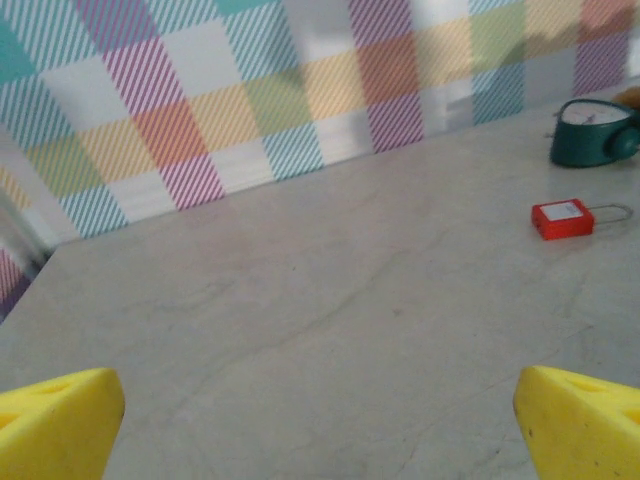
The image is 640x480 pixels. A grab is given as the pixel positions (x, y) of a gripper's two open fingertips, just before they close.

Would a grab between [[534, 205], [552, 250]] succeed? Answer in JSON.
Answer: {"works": true}

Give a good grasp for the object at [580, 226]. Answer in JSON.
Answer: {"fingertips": [[525, 228], [595, 218]]}

